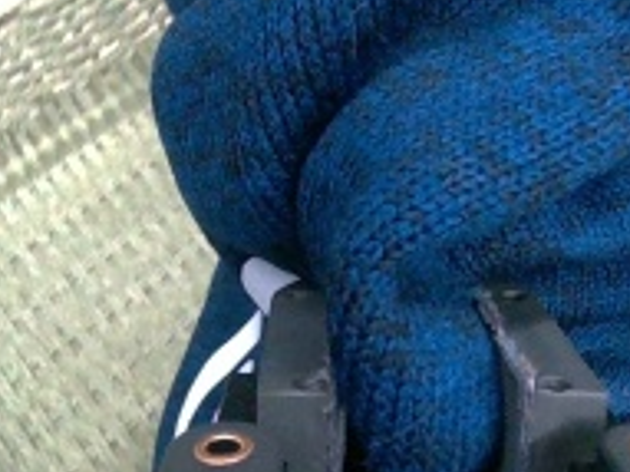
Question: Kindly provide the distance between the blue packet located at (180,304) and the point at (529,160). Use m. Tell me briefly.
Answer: I don't see any blue packet in this image.

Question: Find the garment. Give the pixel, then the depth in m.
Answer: (496,206), 0.084 metres

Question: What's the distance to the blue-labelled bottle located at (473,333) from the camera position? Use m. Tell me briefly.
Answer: No blue-labelled bottle in view, so I can't say.

